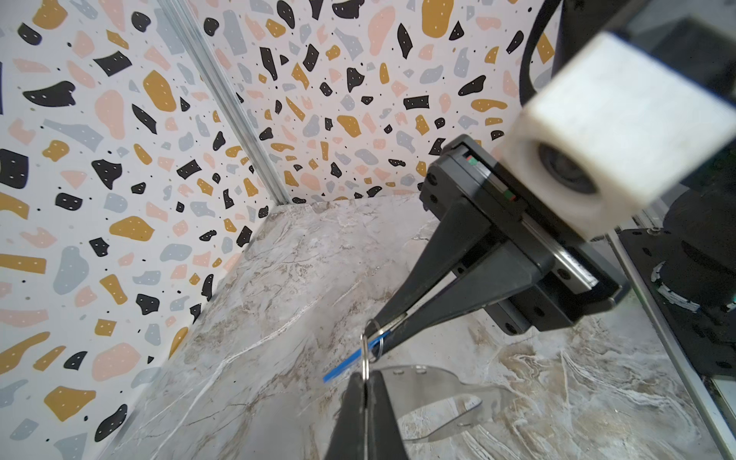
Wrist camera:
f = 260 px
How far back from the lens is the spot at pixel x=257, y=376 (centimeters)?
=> The camera is 40.2cm from the spot at pixel x=257, y=376.
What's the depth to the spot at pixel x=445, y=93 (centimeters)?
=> Roughly 52.0cm.
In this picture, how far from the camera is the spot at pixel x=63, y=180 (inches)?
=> About 14.8in from the camera.
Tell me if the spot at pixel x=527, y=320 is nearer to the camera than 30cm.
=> Yes.
